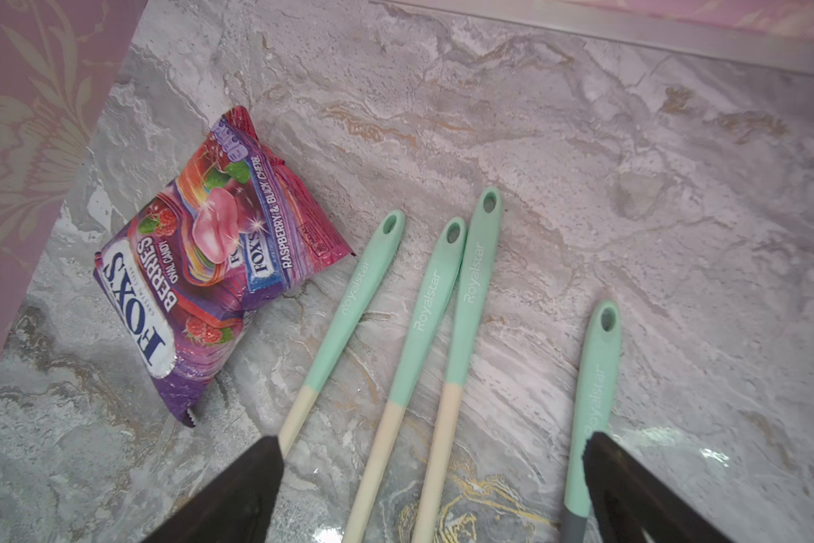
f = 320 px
Question: In the end effector frame, what up/down move lines me up with the candy bag @ (205,257)?
Answer: About 1.0 centimeters up.

Question: How much lateral travel brings the tool tip in line with the candy bag @ (205,257)?
Answer: Approximately 13.5 centimeters left.

Question: Exercise: find the lateral displacement from the fingertips to the mint handle @ (597,379).
Answer: Should be 9.0 centimeters right.

Question: camera to the candy bag @ (205,257) distance pls
Answer: It's about 18.7 centimeters away.

Question: After going 10 centimeters forward, am I still short of the mint handle @ (597,379)?
Answer: No.

